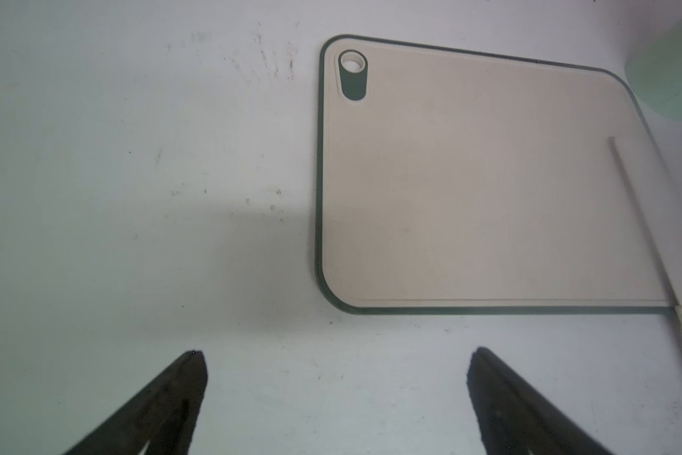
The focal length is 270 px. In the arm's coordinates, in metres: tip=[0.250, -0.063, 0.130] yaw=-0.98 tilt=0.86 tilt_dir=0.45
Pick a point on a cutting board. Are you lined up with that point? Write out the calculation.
Cutting board: at (475, 205)
Spot straight below the gripper: (315, 342)
Offset right in the image ≈ 0.150 m
Offset up in the image ≈ 0.110 m
Image right, in the arm's axes = (cos(yaw), sin(yaw)) = (cos(-0.98), sin(-0.98)) = (0.557, -0.830)
Image up, in the arm's axes = (-sin(yaw), cos(yaw)) = (0.830, 0.557)
Move = offset right × image right + offset up × image up = 0.150 × (0.557, -0.830) + 0.110 × (0.830, 0.557) = (0.175, -0.063) m
New position = tip + move = (0.250, -0.063) + (0.175, -0.063) = (0.425, -0.126) m
Distance to move = √(0.175² + (-0.063)²) = 0.186 m
Lined up (within 0.02 m)? 0.186 ≥ 0.02, so no
